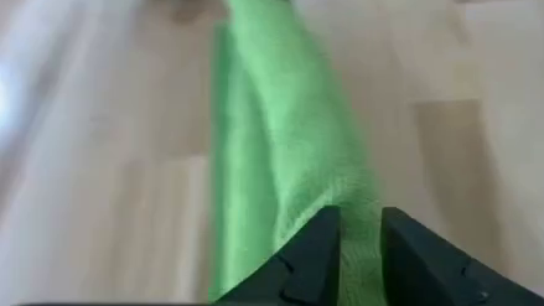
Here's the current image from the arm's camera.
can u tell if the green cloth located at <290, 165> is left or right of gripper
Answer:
Left.
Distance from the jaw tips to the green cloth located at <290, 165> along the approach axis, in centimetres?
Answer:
2.2 centimetres.
